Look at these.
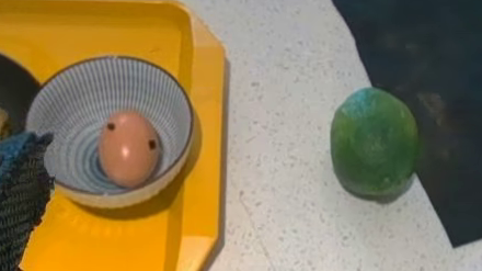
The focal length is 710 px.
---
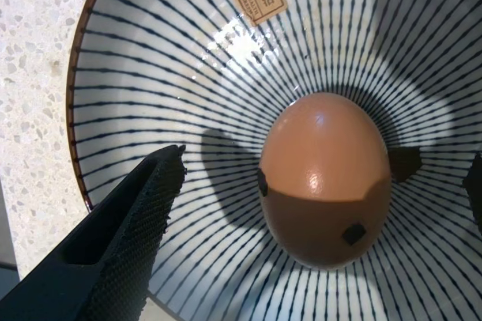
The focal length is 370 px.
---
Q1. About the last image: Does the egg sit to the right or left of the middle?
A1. right

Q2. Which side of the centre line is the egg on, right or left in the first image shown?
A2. left

